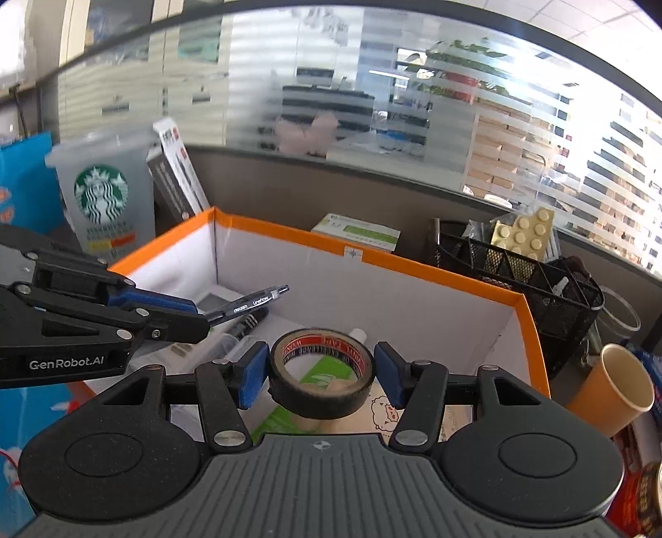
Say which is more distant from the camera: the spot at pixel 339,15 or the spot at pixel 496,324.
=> The spot at pixel 339,15
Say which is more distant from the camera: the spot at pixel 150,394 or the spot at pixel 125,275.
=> The spot at pixel 125,275
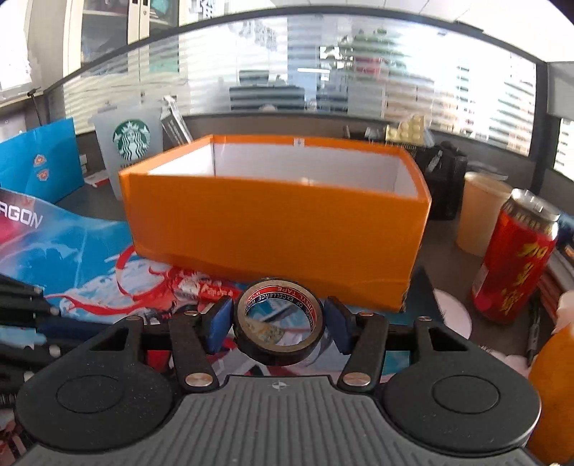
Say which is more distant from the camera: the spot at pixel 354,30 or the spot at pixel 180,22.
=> The spot at pixel 180,22
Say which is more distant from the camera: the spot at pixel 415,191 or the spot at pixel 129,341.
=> The spot at pixel 415,191
